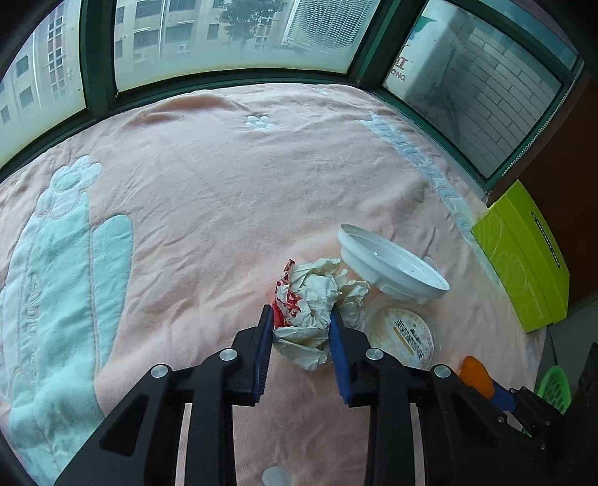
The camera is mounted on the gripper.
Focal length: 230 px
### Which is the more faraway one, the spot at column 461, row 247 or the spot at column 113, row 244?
the spot at column 461, row 247

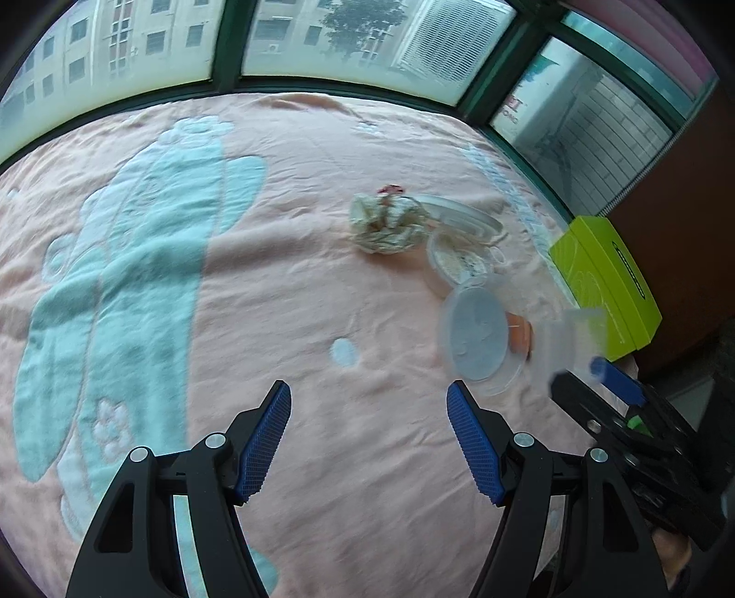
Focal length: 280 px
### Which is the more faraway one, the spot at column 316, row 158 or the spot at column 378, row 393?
the spot at column 316, row 158

